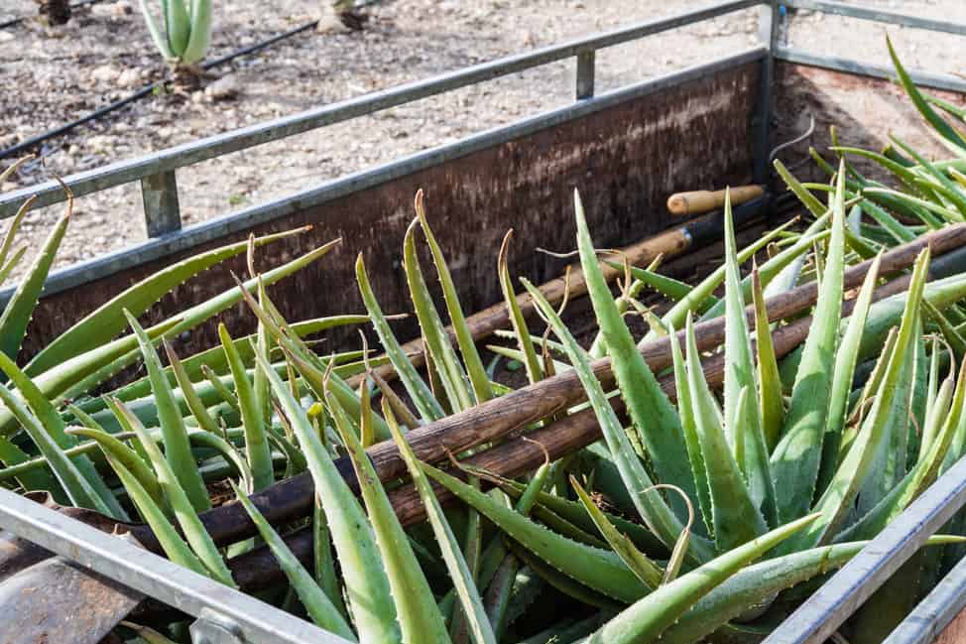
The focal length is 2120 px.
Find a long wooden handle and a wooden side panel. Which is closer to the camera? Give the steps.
Long wooden handle: at (537, 410), depth ≈ 240.8 cm
Wooden side panel: at (481, 212), depth ≈ 352.0 cm
Depths: 240.8 < 352.0
Answer: long wooden handle
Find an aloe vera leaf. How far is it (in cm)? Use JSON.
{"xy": [355, 566], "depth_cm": 202.2}
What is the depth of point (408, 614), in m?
1.964
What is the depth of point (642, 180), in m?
3.921
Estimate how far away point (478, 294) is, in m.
3.587
